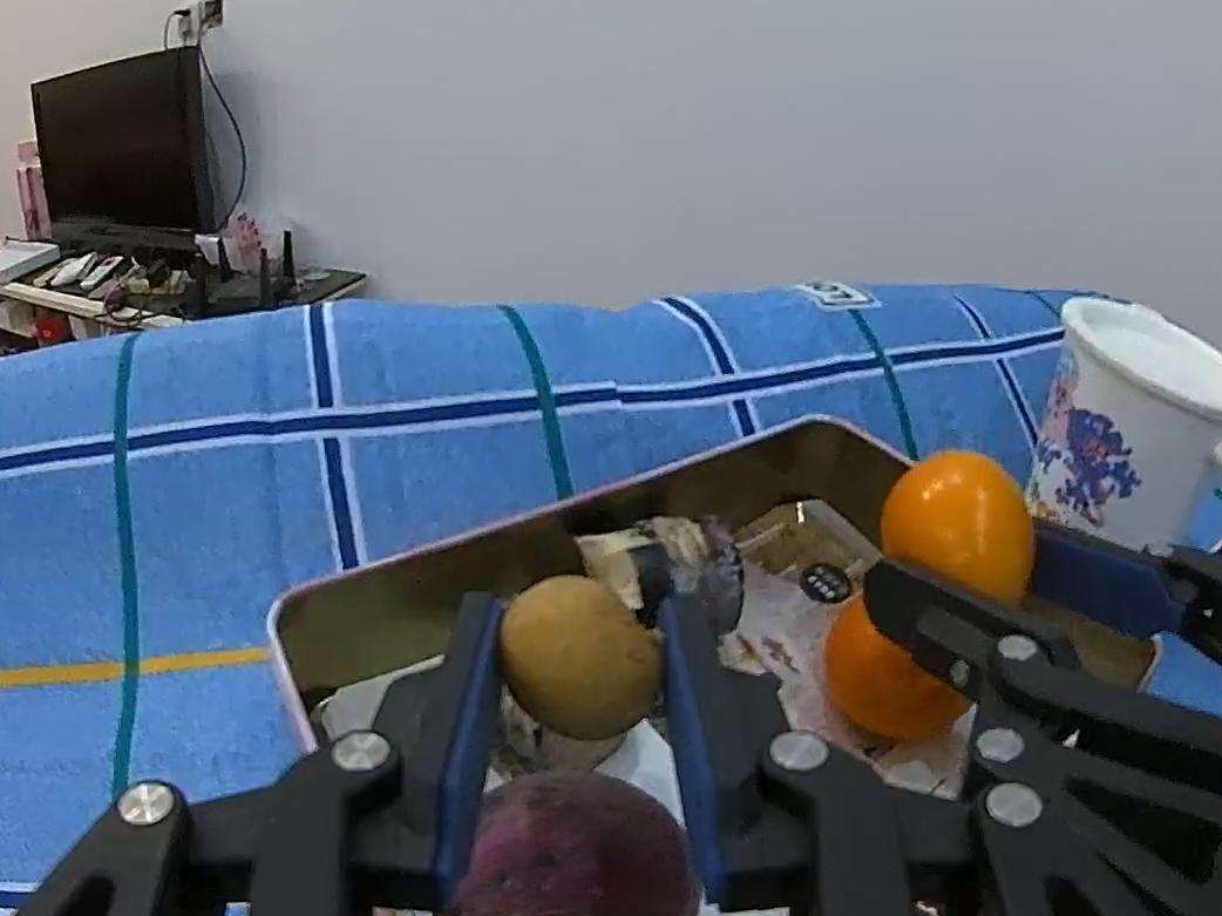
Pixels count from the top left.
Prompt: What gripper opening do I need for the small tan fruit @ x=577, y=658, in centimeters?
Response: 2.8 centimeters

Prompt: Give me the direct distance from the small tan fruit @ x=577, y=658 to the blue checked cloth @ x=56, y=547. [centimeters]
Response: 20.5 centimeters

